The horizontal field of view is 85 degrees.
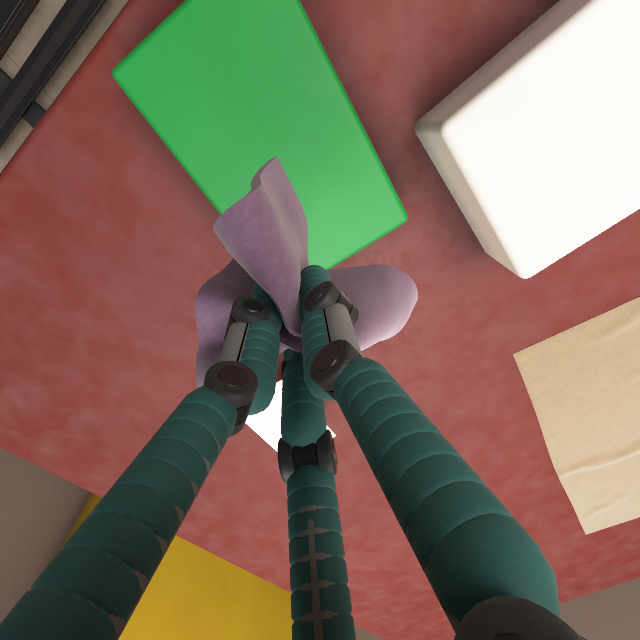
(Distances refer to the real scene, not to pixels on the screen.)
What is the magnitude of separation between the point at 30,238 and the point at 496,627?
20.41 inches

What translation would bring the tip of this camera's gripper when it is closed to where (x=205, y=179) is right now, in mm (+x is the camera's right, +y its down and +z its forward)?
(-96, -126, 160)

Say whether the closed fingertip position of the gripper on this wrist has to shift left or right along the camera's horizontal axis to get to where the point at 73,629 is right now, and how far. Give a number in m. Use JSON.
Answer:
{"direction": "left", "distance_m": 0.022}

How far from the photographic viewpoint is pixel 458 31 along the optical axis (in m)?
0.319

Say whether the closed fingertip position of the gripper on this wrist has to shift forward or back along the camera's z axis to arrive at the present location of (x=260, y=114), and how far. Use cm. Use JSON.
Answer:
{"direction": "forward", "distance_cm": 13.6}

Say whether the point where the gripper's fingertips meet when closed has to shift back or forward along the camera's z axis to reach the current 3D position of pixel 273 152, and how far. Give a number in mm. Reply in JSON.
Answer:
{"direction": "forward", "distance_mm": 151}

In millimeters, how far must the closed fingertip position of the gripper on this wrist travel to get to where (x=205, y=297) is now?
56

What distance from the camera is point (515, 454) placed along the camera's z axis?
2.049 feet

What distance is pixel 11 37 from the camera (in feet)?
2.822

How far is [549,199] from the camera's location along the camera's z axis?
310 mm

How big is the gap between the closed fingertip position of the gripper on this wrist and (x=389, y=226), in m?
0.226

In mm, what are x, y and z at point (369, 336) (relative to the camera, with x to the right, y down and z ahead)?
(23, 8, 159)

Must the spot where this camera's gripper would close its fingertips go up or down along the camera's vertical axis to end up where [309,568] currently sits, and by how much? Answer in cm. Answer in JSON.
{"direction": "down", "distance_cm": 7.2}

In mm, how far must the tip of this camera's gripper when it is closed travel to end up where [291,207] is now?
48

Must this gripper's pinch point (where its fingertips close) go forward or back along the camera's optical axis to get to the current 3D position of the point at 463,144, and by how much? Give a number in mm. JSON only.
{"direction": "forward", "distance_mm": 118}

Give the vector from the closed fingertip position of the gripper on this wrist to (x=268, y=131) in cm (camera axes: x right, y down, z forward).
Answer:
(-3.4, -16.1, 14.2)

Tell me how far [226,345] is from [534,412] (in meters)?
0.616

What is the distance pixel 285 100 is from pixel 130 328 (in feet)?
1.122

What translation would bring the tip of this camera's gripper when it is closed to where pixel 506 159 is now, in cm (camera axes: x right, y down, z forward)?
(17.0, -12.8, 12.5)

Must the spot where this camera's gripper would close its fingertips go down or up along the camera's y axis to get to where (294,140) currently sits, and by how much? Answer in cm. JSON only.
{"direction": "up", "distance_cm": 15.6}
